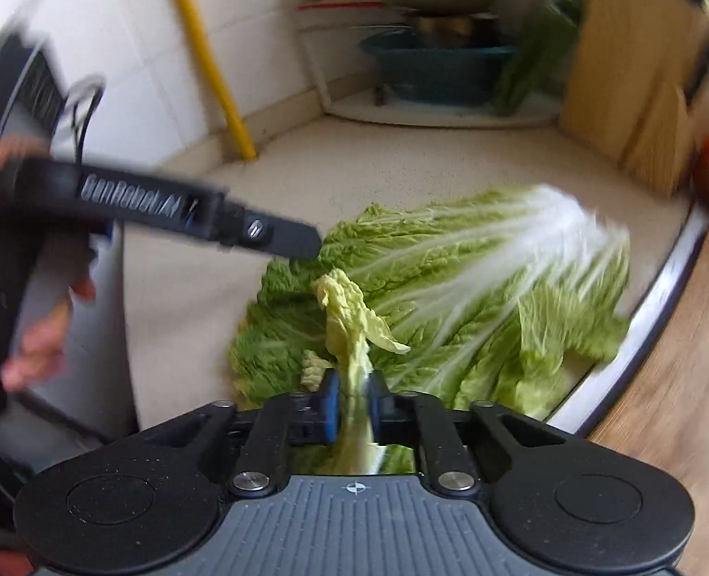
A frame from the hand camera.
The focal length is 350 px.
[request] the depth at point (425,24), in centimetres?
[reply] roughly 29.9 centimetres
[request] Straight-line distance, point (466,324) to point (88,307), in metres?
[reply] roughly 0.487 metres
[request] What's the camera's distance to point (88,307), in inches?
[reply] roughly 15.2 inches
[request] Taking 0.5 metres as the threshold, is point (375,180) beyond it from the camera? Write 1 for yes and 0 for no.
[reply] 0
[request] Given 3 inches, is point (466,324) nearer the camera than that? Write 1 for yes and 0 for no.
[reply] 0
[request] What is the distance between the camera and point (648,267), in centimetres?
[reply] roughly 17.1 centimetres
